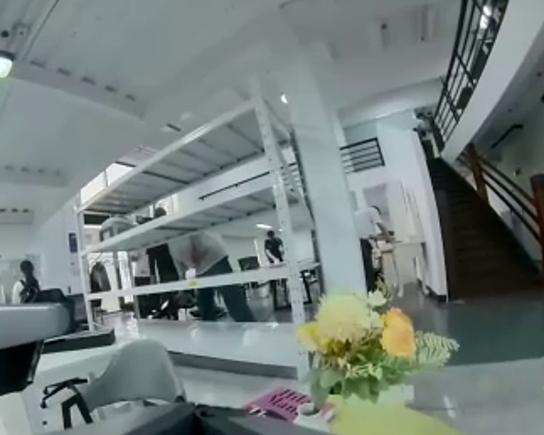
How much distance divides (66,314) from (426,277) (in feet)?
13.738

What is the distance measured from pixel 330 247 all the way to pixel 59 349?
1611 millimetres

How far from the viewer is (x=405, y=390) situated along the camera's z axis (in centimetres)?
102.6

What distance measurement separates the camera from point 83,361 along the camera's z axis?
78.2cm

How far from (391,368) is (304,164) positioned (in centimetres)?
149.0

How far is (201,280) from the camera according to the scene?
133.1 centimetres

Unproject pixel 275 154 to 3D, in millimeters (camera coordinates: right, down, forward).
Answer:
(21, -297, 1242)

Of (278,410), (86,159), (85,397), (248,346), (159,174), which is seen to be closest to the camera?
(278,410)

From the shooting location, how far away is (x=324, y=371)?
0.284 m

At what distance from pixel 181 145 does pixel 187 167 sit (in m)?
0.384

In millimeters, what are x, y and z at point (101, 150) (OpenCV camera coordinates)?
(-2043, -939, 2741)

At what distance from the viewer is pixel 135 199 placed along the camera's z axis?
86.01 inches

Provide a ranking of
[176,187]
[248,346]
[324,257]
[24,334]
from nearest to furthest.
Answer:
[24,334]
[248,346]
[324,257]
[176,187]

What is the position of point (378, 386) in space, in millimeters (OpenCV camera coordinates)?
(130, 179, 250)

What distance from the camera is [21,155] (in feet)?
7.340

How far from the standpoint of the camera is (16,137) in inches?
76.21

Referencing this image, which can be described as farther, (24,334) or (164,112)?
(164,112)

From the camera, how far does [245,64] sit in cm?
201.4

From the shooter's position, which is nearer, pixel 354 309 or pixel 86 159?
pixel 354 309

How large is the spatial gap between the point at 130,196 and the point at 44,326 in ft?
7.395

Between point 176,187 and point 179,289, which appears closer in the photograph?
point 179,289

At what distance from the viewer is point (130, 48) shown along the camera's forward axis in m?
1.746

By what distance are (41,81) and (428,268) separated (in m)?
4.724
